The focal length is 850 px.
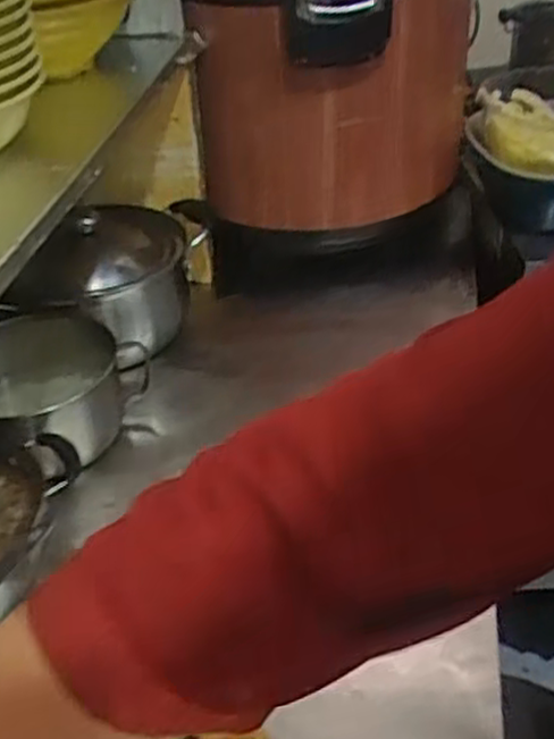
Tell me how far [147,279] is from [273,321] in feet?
0.56

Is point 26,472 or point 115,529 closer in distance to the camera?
point 115,529

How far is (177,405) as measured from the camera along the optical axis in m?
0.86

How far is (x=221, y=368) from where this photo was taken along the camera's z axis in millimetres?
912

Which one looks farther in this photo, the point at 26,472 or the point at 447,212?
the point at 447,212

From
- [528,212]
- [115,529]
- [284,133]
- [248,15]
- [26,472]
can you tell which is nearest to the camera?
[115,529]

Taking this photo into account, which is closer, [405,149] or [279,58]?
[279,58]

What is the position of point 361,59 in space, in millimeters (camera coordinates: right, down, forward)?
(87, -318, 876)

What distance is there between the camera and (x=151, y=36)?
0.87 meters

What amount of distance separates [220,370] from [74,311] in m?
0.17

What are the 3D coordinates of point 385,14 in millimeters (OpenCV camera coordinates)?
(108, -355, 854)

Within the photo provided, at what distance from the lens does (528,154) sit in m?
1.00

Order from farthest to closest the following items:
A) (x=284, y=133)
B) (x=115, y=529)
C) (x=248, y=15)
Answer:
(x=284, y=133) > (x=248, y=15) > (x=115, y=529)

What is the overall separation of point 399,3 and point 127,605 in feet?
2.42

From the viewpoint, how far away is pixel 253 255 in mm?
1012

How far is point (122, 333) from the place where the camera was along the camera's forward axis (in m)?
0.85

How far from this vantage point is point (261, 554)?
1.027 feet

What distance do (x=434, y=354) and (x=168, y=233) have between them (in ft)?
2.15

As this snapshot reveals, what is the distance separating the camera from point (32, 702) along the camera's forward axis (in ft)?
0.97

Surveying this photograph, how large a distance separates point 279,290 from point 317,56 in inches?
11.49

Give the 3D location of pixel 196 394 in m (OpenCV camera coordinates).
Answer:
(-0.083, 0.026, 0.882)

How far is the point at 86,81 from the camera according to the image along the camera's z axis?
82.6 cm

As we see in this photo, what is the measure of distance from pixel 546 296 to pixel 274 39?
65.4cm
